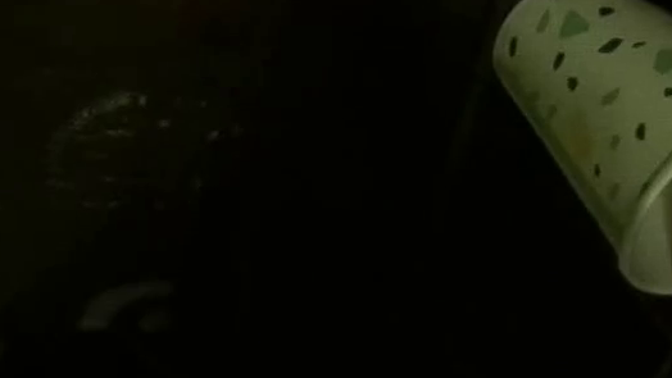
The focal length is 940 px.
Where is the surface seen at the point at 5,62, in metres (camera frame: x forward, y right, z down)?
(0.312, -0.110, -0.043)

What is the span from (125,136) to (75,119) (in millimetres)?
21

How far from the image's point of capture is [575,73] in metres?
0.334

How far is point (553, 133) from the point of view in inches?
13.65

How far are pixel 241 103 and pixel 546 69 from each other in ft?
0.379

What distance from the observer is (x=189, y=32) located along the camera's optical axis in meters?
0.330

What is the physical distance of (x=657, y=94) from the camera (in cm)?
30.4

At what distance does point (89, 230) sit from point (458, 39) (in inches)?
6.53

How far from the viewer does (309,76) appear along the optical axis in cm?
36.3

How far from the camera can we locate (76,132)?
0.341 metres

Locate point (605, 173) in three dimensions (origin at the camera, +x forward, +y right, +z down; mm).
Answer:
(316, 90, -6)

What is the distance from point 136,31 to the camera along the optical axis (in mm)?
322

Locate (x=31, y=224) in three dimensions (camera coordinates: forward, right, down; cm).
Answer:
(36.3, -11.7, 1.3)

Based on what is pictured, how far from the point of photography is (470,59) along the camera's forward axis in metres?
0.386

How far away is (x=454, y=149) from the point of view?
41.6 cm
